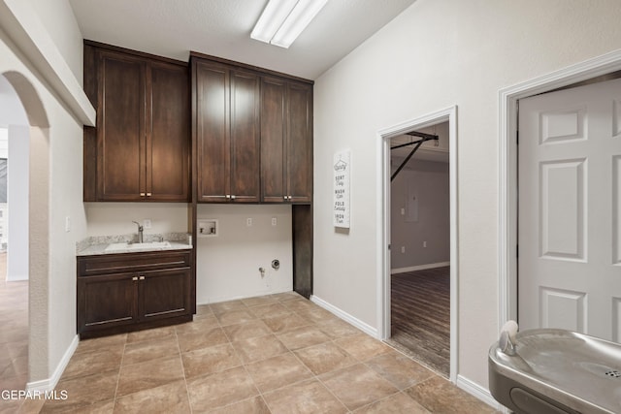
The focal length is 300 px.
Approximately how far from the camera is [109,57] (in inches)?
121

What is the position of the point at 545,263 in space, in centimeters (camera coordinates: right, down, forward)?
(139, 33, 176)

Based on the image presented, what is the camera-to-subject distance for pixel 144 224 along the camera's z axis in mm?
3523

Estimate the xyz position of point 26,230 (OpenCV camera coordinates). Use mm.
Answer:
(-4855, 398, 5086)

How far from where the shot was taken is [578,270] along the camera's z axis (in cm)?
164

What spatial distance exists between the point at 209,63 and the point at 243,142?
92 cm

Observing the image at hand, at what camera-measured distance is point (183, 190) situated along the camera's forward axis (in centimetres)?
345

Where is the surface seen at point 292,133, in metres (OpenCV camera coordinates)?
(-0.23, -0.95, 3.83)

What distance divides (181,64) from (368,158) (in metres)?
2.40

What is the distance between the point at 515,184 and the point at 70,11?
3.64 metres

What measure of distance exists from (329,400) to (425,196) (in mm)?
5046

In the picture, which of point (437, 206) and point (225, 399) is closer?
point (225, 399)

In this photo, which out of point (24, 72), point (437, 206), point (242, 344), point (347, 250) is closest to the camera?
point (24, 72)

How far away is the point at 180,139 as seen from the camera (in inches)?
135

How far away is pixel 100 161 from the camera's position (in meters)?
3.04

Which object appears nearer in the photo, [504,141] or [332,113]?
[504,141]

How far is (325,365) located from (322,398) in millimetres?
410

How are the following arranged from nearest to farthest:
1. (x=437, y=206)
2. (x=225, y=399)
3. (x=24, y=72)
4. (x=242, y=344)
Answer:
(x=24, y=72), (x=225, y=399), (x=242, y=344), (x=437, y=206)

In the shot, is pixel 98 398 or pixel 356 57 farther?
pixel 356 57

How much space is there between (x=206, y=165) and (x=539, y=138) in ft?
9.70

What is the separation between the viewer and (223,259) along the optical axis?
393 cm

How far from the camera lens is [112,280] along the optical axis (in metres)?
2.87

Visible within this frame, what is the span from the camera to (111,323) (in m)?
2.86
